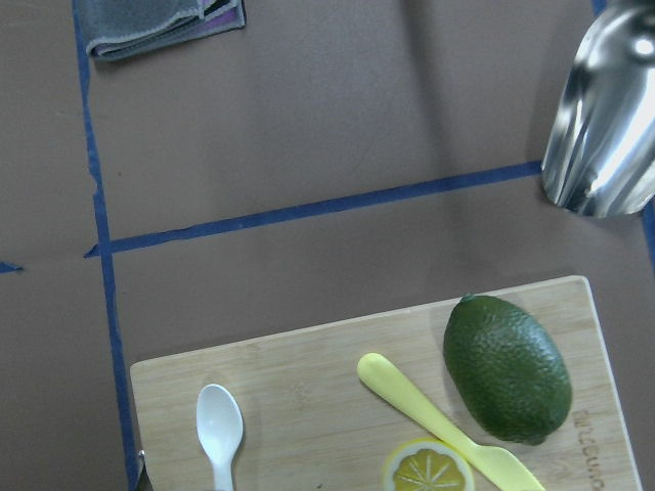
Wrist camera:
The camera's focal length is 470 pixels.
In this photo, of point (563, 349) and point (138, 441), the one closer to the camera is point (563, 349).
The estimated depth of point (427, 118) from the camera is 14 in.
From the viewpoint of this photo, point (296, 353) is 13 in away.
